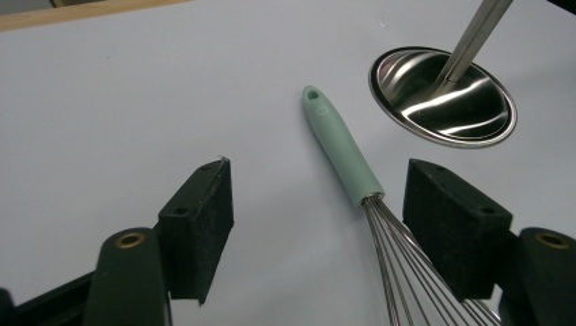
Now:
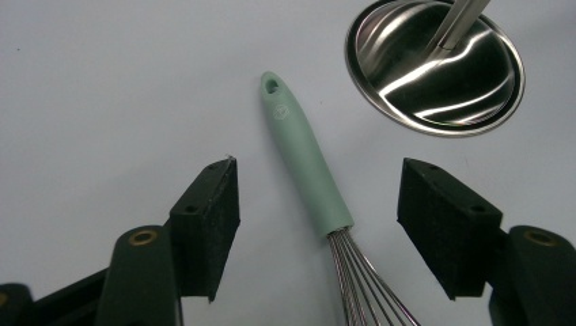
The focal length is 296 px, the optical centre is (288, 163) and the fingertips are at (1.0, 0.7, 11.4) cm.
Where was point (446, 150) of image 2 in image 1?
[457, 157]
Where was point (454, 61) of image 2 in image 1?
[460, 93]
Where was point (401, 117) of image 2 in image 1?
[418, 130]
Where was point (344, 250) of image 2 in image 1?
[377, 218]
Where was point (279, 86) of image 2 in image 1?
[319, 95]
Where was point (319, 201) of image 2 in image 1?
[354, 173]
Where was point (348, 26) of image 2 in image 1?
[370, 65]
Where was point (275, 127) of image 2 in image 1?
[315, 121]
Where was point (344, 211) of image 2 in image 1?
[374, 180]
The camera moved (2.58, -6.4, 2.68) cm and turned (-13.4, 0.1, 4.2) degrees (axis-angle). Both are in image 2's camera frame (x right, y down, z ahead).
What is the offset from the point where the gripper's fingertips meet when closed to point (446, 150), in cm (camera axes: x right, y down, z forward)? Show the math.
Same point in image 1: (457, 157)
Lens distortion: small
With the camera's turn undone = (457, 157) rotated by (13.4, -0.1, -4.2) degrees = (459, 73)
Parallax in y = 73 - 150 = -77 px
Pixels from centre = 73 - 163 = -90 px
Depth = (focal length * move down - pixels from centre * move ahead) / parallax = (296 * (-6.4) - (-90) * 2.68) / (-77) = (-1894.4 - (-241.2)) / (-77) = -1653.2 / (-77) = 21.5 cm
Right of the camera = (x - centre x) * depth / focal length = (446 - 288) * 21.5 / 296 = 11.5 cm
Down from the camera = (y - centre y) * depth / focal length = (150 - 163) * 21.5 / 296 = -0.9 cm
Offset = (right, down, depth) - fingertips = (11.5, -0.9, 21.5) - (1.0, 0.7, 11.4) = (10.5, -1.6, 10.1) cm
Between the fingers? no
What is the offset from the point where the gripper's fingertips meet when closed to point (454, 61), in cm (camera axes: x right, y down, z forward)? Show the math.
Same point in image 1: (460, 93)
Lens distortion: small
With the camera's turn undone = (460, 93) rotated by (13.4, -0.1, -4.2) degrees = (467, 0)
Parallax in y = 0 - 61 = -61 px
Pixels from centre = 0 - 163 = -163 px
Depth = (focal length * move down - pixels from centre * move ahead) / parallax = (296 * (-6.4) - (-163) * 2.68) / (-61) = (-1894.4 - (-436.84)) / (-61) = -1457.56 / (-61) = 23.9 cm
Right of the camera ≈ 13.6 cm
Down from the camera ≈ -8.3 cm
Offset = (right, down, depth) - fingertips = (13.6, -8.3, 23.9) - (1.0, 0.7, 11.4) = (12.6, -9.0, 12.5) cm
Between the fingers? no
